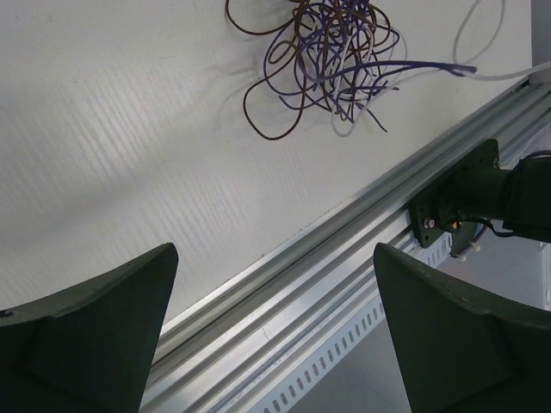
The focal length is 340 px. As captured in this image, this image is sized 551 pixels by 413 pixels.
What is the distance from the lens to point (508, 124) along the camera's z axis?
1.636 ft

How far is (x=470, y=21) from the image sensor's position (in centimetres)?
39.8

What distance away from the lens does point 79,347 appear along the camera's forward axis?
3.10 inches

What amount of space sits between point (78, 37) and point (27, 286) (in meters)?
0.156

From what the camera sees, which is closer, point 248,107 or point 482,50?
point 248,107

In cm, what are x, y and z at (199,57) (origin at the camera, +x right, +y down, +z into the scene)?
(-4.7, -11.3, 24.0)

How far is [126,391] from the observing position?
102mm

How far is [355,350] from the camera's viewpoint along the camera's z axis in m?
0.393

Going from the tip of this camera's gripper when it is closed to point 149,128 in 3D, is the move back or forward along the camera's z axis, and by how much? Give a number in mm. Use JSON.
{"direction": "forward", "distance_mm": 82}

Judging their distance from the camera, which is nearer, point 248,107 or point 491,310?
point 491,310

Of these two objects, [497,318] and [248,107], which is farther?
[248,107]

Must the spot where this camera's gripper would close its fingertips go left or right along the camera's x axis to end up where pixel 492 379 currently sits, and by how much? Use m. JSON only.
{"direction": "right", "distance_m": 0.048}

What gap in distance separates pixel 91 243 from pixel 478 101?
1.601 ft

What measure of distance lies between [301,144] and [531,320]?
0.251 m

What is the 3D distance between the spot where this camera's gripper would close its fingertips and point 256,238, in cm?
14.4

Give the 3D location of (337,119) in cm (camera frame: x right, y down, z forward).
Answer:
(6.9, -9.0, 31.6)

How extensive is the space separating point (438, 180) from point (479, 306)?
0.381 m

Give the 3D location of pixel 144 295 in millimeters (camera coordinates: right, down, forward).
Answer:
(-41, 28, 114)

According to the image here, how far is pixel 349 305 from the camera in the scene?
14.54 inches

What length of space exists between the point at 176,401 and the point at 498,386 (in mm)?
274

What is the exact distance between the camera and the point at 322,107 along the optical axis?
304mm

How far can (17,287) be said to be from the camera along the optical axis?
0.209 m

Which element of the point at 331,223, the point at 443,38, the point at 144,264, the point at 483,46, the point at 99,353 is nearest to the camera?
the point at 99,353

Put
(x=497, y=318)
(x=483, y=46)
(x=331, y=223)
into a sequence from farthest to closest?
(x=483, y=46) > (x=331, y=223) > (x=497, y=318)

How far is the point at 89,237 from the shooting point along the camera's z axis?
224mm

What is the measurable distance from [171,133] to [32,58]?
0.087 metres

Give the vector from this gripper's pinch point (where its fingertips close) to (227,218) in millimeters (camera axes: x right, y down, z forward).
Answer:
(-29, -13, 125)
